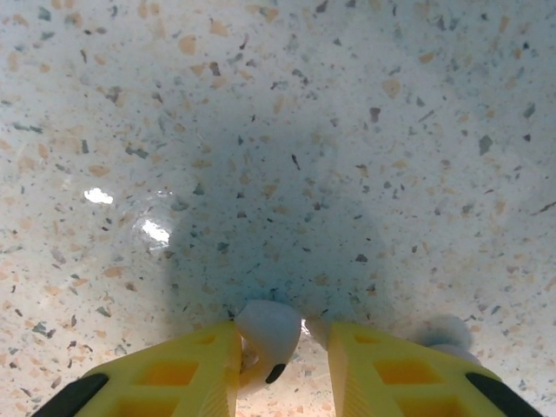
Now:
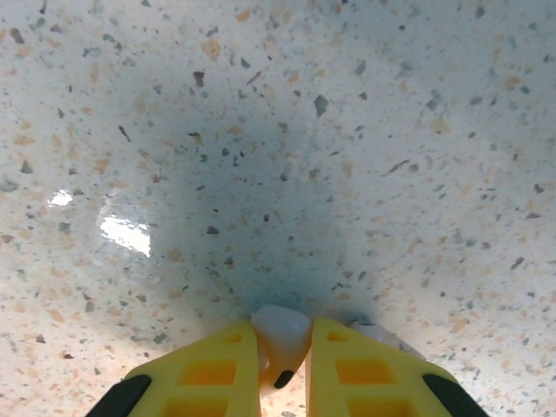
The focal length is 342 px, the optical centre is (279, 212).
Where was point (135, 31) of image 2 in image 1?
[323, 67]
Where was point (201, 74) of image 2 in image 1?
[378, 110]
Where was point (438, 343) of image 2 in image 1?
out of view
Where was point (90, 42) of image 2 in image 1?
[280, 75]
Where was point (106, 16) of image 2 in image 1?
[299, 52]
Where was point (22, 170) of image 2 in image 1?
[194, 191]
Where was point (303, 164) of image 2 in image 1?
[458, 200]
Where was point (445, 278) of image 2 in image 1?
out of view
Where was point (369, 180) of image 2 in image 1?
[519, 218]
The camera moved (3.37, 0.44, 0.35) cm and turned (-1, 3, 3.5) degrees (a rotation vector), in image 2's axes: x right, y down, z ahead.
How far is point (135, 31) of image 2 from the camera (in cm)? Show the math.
Same point in image 1: (323, 67)
Lens distortion: small
With the camera's turn undone = (323, 67) rotated by (1, -3, -3.5) degrees = (296, 59)
Parallax in x = 296 - 135 = 161 px
Pixels from centre = 296 - 279 = 17 px
Depth = (focal length * move right - pixels from centre * move ahead) / parallax = (342 * 3.37 - 17 * 0.35) / 161 = (1152.54 - 5.95) / 161 = 1146.59 / 161 = 7.1 cm
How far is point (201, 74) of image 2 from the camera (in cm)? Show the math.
Same point in image 1: (378, 110)
Lens distortion: small
With the camera's turn undone = (378, 110) rotated by (1, -3, -3.5) degrees = (353, 100)
Parallax in x = 353 - 201 = 152 px
Pixels from centre = 353 - 279 = 74 px
Depth = (focal length * move right - pixels from centre * move ahead) / parallax = (342 * 3.37 - 74 * 0.35) / 152 = (1152.54 - 25.9) / 152 = 1126.64 / 152 = 7.4 cm
